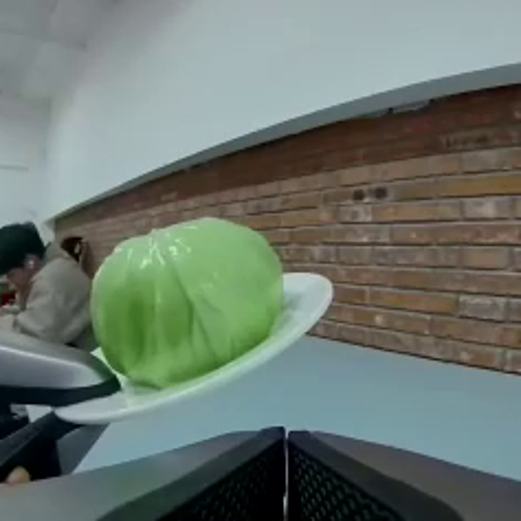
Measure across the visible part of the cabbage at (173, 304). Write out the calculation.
Actual size ≈ 7.5 cm
Edges: (96, 330), (282, 269)
Size in the image = √((282 − 96)² + (330 − 269)²) = 196 px
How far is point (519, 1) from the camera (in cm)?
49.6
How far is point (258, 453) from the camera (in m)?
0.089
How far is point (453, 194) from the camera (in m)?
0.748
